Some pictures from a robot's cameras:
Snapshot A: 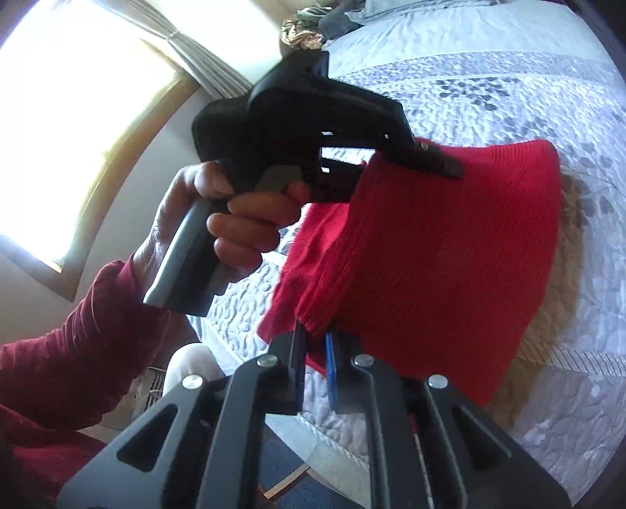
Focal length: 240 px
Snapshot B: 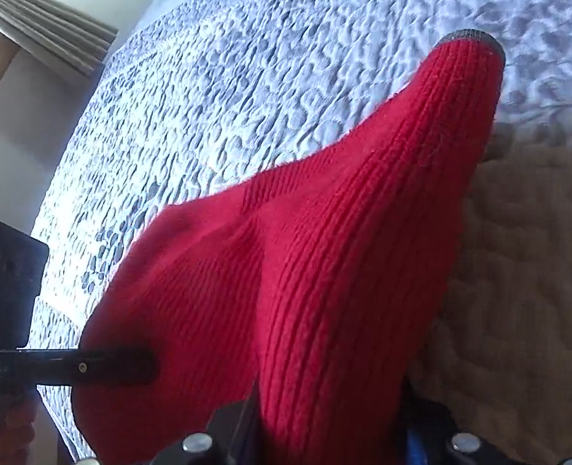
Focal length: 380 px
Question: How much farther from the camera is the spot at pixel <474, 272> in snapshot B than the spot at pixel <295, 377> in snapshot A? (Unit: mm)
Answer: 79 millimeters

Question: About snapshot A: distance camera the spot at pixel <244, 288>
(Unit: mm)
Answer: 370 millimeters

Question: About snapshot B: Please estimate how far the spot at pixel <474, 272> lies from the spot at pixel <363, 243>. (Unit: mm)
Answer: 96 millimeters

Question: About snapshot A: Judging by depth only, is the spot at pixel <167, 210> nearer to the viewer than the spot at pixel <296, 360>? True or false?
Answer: false

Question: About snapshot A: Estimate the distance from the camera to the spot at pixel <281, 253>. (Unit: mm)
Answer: 362 millimeters

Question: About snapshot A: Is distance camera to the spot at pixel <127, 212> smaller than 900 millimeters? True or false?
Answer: false

